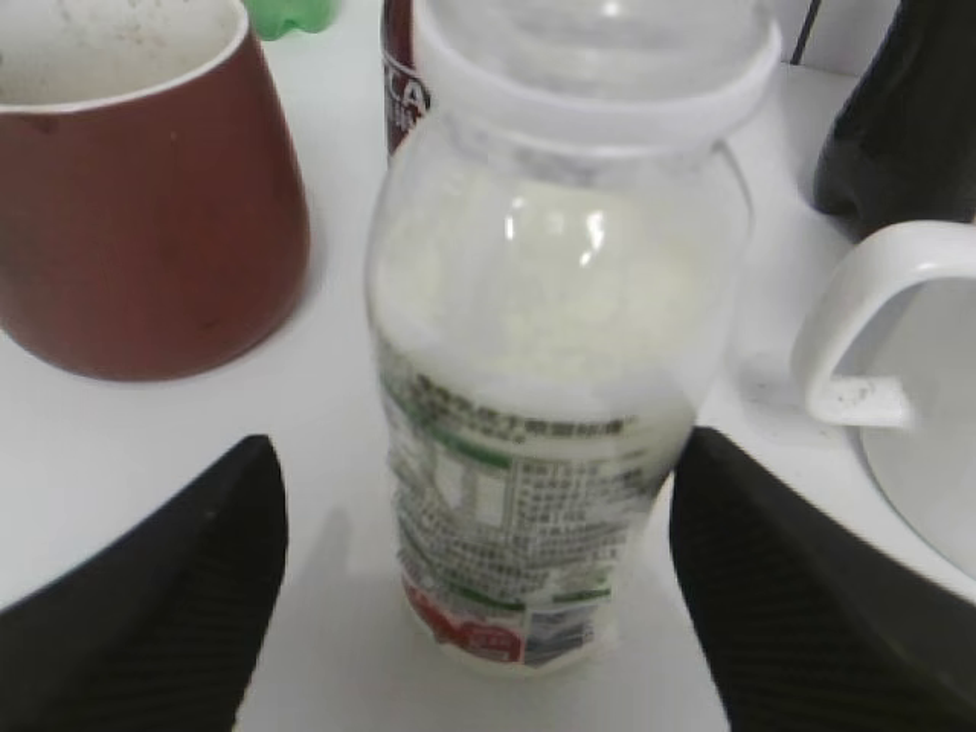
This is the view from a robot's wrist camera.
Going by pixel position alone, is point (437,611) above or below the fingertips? Below
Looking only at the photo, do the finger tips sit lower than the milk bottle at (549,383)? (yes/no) Yes
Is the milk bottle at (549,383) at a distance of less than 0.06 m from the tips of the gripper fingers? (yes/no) Yes
